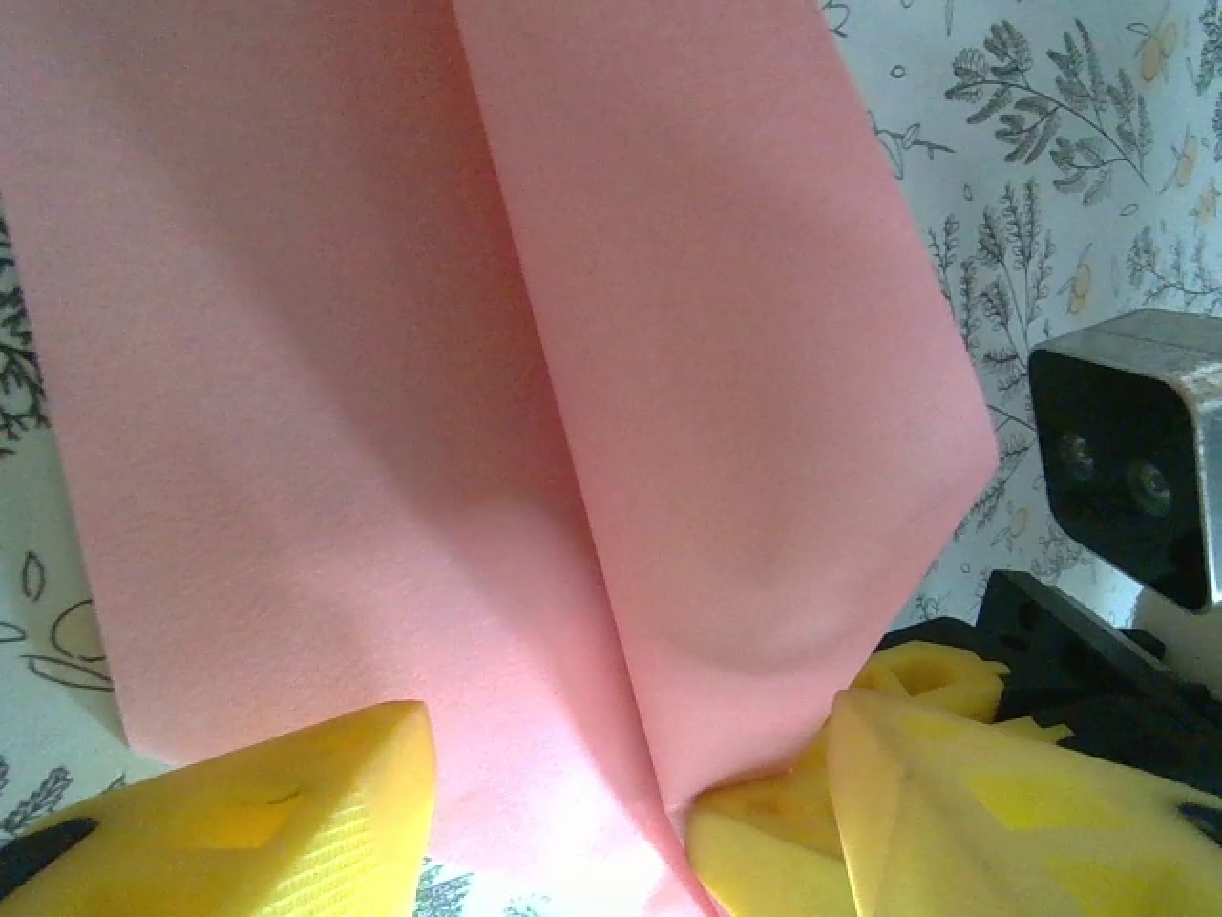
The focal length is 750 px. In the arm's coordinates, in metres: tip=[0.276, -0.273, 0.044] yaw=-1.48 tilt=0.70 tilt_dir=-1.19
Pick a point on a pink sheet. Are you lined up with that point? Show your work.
Pink sheet: pixel (333, 505)
Where the gripper would land if it went straight down: (514, 645)
Gap right in the picture ≈ -0.024 m
Gap up in the picture ≈ 0.029 m
Picture right, in the arm's axes = (cos(yaw), sin(yaw)) = (cos(-1.48), sin(-1.48)) = (0.091, -0.996)
Picture up, in the arm's axes = (-sin(yaw), cos(yaw)) = (0.996, 0.091)
Move = gap right · picture right + gap up · picture up = -0.024 · (0.091, -0.996) + 0.029 · (0.996, 0.091) = (0.027, 0.027) m
Goal = tip + move = (0.276, -0.273) + (0.027, 0.027) = (0.303, -0.246) m
Distance to move = √(0.027² + 0.027²) = 0.038 m
Lined up (within 0.02 m)? 0.038 ≥ 0.02, so no
